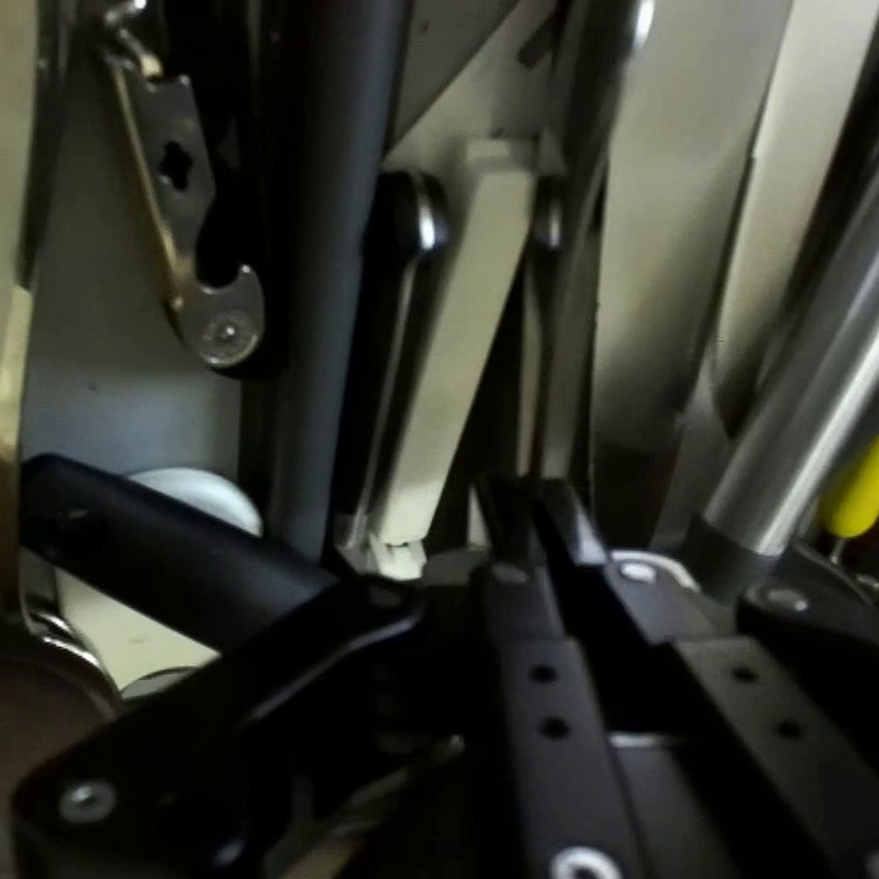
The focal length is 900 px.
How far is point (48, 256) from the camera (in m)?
0.161
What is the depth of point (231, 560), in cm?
19.0
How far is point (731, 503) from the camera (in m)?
0.201
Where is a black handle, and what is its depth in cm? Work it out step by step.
Position in the image: (199, 575)
Edges: (139, 612), (186, 506)
Apparent size = sqrt((186 - 139)^2 + (612 - 506)^2) = 116 px
Physical size: about 2.5 cm
Depth = focal length * physical size / apparent size = 900 * 2.5 / 116 = 19.4 cm
